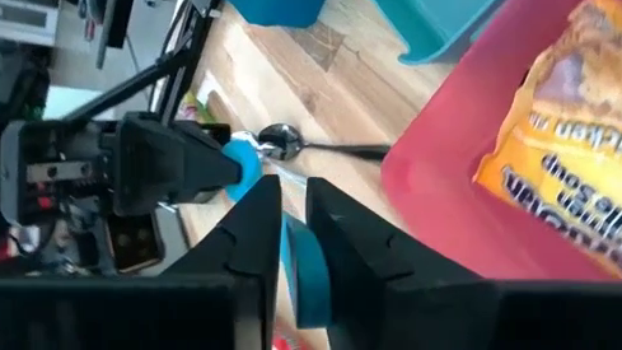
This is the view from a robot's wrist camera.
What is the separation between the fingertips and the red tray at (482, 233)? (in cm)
About 19 cm
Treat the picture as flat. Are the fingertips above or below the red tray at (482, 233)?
Above
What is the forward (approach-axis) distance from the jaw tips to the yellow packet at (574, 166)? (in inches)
About 3 in
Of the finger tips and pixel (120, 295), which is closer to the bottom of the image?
Pixel (120, 295)
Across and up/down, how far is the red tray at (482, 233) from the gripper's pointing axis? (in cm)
Right 12 cm / down 9 cm
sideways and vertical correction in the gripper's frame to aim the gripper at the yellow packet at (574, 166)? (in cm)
Right 13 cm / down 3 cm
